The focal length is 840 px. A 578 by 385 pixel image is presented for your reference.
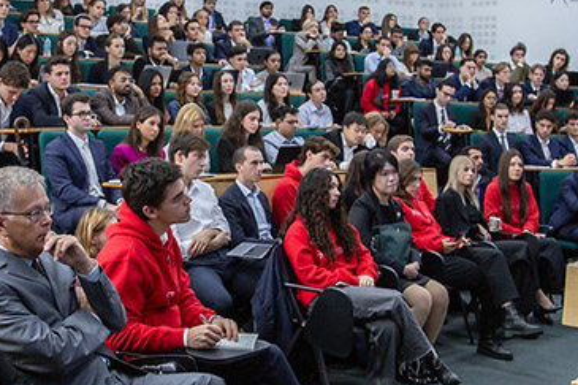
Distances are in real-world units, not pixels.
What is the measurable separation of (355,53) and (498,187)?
629cm

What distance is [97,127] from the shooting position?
5.79 m

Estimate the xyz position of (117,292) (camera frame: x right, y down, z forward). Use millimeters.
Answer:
(-578, 344, 2960)

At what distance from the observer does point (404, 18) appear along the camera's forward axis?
1527 centimetres

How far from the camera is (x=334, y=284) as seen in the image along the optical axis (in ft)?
13.5

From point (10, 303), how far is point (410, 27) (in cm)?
1333

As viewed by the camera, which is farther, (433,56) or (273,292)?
(433,56)

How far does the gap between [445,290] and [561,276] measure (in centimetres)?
164

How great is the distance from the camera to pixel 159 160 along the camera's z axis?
3.15 m

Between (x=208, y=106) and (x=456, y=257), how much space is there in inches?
120

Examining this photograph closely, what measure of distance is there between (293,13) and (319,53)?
3.51 m

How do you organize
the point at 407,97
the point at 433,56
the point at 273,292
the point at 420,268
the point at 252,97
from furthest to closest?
the point at 433,56 > the point at 407,97 > the point at 252,97 > the point at 420,268 > the point at 273,292

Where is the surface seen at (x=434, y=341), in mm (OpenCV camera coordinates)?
(837, 857, 4761)

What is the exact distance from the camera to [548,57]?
44.1 ft

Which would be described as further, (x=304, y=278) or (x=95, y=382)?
(x=304, y=278)

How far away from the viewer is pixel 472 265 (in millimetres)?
5126

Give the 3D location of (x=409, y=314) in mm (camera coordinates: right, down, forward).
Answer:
(585, 593, 4046)

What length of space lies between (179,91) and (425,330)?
135 inches

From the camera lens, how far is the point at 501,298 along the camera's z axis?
5010 mm

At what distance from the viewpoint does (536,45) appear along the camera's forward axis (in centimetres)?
1365

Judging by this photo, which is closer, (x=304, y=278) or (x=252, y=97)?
(x=304, y=278)

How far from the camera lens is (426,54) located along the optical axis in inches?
515

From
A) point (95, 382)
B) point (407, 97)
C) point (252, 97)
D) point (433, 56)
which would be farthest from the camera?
point (433, 56)
